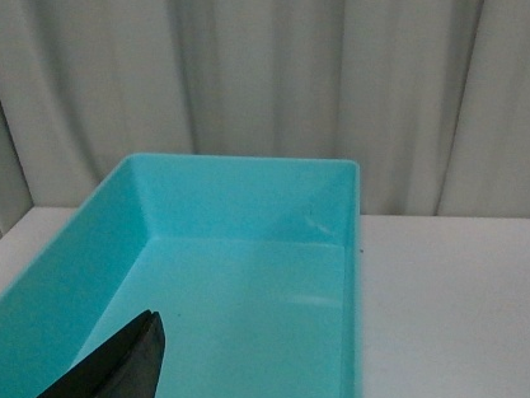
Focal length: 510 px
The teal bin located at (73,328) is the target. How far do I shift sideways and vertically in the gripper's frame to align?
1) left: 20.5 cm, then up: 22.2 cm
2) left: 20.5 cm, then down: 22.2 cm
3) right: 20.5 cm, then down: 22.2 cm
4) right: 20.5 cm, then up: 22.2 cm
2
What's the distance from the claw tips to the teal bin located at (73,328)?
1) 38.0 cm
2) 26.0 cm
1
